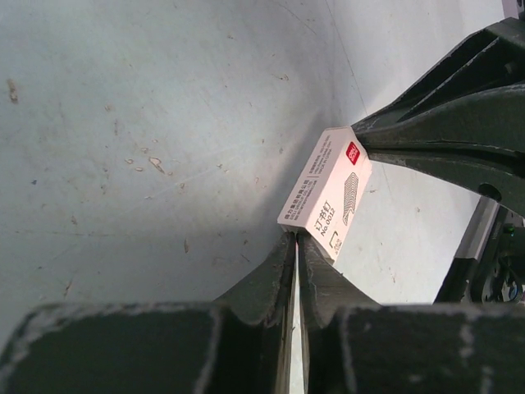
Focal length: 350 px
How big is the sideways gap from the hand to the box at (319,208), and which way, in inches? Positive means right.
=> 0.4
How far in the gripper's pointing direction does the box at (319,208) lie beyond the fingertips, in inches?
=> 0.2
